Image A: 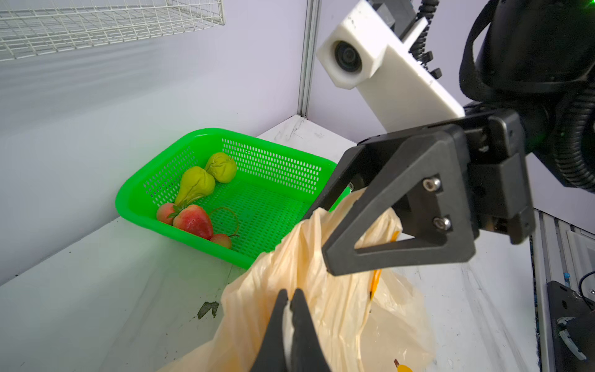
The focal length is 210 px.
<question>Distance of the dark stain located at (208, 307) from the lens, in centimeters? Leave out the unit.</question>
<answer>33.1</answer>
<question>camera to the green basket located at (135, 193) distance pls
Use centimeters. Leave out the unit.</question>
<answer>36.3</answer>
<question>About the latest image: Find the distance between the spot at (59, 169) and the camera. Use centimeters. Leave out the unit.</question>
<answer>33.9</answer>
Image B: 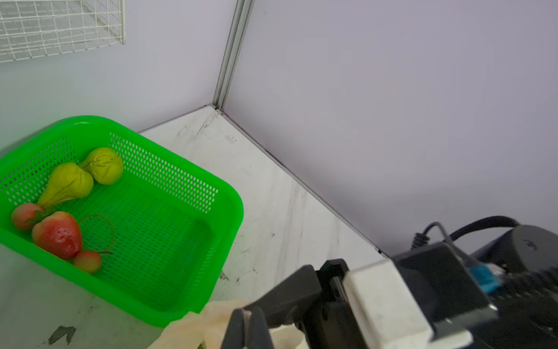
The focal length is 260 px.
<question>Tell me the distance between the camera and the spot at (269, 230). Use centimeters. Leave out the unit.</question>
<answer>60.3</answer>
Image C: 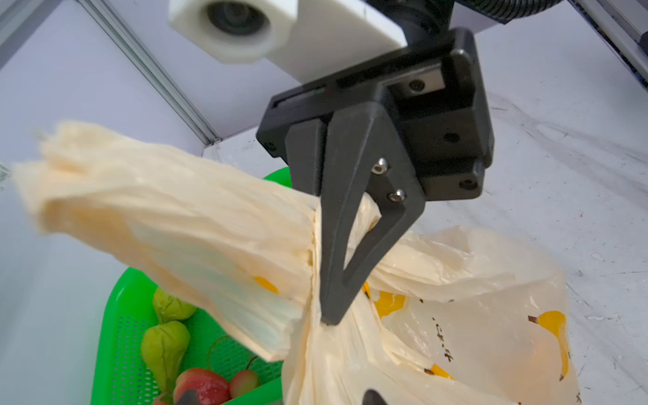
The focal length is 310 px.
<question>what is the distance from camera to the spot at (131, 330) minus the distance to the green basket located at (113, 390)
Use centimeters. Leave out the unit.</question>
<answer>6.7</answer>
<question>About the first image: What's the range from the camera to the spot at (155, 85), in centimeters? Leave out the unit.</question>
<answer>39.6</answer>
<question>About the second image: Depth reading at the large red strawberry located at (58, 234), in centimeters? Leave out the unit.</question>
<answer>36.1</answer>
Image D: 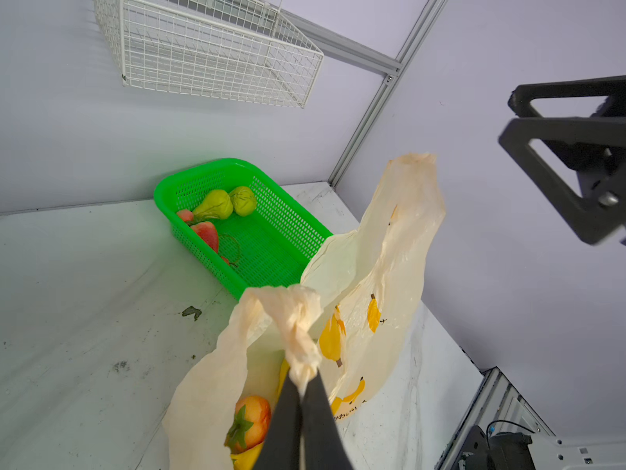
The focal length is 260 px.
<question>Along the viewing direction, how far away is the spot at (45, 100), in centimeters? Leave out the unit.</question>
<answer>37.3</answer>
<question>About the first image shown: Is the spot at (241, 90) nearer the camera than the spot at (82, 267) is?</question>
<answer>No</answer>
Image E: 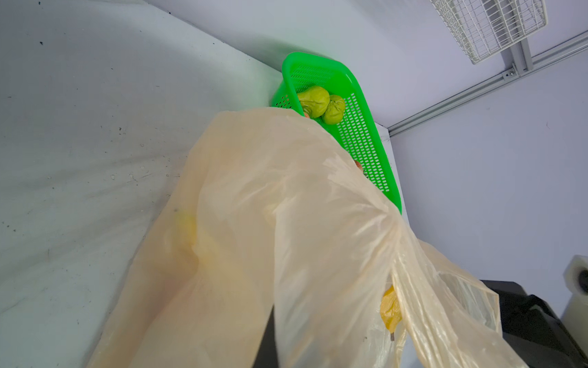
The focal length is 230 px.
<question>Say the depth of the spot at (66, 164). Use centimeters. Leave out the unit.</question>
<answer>25.2</answer>
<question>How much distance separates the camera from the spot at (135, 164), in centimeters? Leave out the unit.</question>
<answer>29.7</answer>
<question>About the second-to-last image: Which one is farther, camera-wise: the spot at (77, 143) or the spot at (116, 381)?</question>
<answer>spot at (77, 143)</answer>
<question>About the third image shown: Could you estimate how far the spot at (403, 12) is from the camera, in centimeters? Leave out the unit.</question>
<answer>17.1</answer>
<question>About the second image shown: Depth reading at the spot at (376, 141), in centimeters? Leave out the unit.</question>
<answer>66.3</answer>
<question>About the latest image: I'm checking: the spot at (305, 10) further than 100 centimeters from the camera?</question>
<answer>No</answer>
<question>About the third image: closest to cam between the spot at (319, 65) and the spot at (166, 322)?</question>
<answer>spot at (319, 65)</answer>
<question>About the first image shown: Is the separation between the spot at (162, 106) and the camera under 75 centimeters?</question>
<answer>Yes</answer>
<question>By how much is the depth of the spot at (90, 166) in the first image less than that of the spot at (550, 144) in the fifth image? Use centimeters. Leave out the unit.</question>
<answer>23.9</answer>
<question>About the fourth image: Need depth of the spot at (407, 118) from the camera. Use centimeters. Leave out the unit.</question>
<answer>77.6</answer>
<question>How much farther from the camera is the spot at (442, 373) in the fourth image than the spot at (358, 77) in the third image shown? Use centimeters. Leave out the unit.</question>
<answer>49.5</answer>
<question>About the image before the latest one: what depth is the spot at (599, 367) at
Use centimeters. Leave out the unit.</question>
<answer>59.3</answer>
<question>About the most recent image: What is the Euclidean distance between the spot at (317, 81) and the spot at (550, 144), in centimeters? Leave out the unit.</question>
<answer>63.1</answer>
